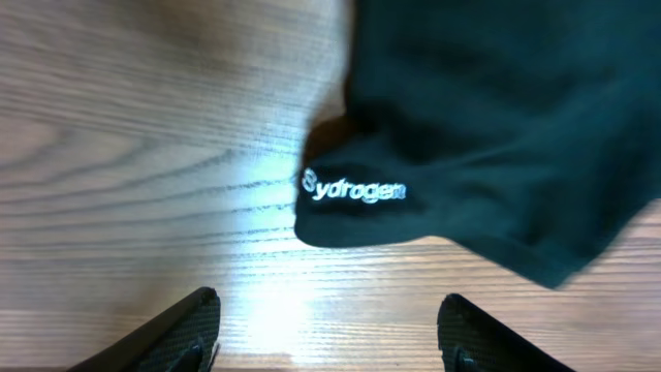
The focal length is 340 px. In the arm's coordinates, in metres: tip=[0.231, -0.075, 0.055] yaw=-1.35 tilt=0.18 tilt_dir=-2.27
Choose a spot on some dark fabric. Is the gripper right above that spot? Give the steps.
Dark fabric: pixel (503, 89)
Going straight down, the gripper lands at: (316, 192)
Offset right in the image ≈ 0.068 m
Offset up in the image ≈ 0.044 m
Image right, in the arm's axes = (cos(yaw), sin(yaw)) = (cos(-1.35), sin(-1.35)) = (0.219, -0.976)
Image up, in the arm's axes = (-sin(yaw), cos(yaw)) = (0.976, 0.219)
Move = offset right × image right + offset up × image up = 0.068 × (0.219, -0.976) + 0.044 × (0.976, 0.219) = (0.058, -0.057) m
Target = tip + move = (0.231, -0.075) + (0.058, -0.057) = (0.289, -0.132) m
Distance to move = √(0.058² + (-0.057)²) = 0.081 m
Lined up (within 0.02 m)? 0.081 ≥ 0.02, so no
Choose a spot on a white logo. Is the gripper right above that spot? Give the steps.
White logo: pixel (373, 192)
Going straight down, the gripper lands at: (316, 192)
Offset right in the image ≈ 0.026 m
Offset up in the image ≈ -0.004 m
Image right, in the arm's axes = (cos(yaw), sin(yaw)) = (cos(-1.35), sin(-1.35)) = (0.219, -0.976)
Image up, in the arm's axes = (-sin(yaw), cos(yaw)) = (0.976, 0.219)
Move = offset right × image right + offset up × image up = 0.026 × (0.219, -0.976) + (-0.004) × (0.976, 0.219) = (0.002, -0.026) m
Target = tip + move = (0.231, -0.075) + (0.002, -0.026) = (0.233, -0.101) m
Distance to move = √(0.002² + (-0.026)²) = 0.026 m
Lined up (within 0.02 m)? 0.026 ≥ 0.02, so no
